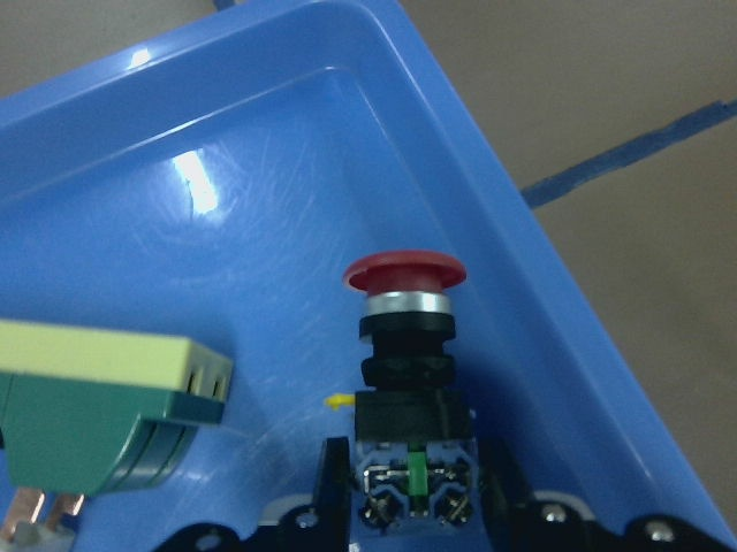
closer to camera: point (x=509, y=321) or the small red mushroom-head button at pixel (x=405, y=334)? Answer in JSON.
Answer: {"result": "small red mushroom-head button at pixel (x=405, y=334)"}
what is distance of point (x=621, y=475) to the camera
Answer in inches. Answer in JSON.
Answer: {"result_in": 6.5}
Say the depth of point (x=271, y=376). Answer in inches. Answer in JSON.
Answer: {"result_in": 8.0}
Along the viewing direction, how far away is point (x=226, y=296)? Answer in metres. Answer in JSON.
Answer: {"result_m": 0.215}
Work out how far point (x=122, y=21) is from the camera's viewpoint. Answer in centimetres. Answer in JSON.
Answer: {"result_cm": 26.8}
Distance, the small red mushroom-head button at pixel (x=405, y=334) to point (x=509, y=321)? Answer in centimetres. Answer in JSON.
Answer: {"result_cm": 5.8}
